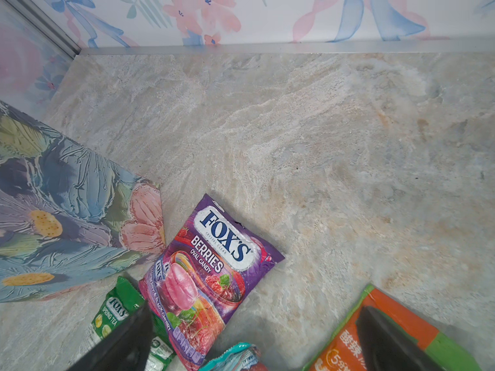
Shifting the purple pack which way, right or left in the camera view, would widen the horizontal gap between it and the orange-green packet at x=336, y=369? Left
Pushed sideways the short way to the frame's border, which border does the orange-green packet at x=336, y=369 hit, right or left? Right
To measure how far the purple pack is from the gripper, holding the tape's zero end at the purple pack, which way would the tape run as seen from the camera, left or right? Right
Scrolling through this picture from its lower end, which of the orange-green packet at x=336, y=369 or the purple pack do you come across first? The orange-green packet
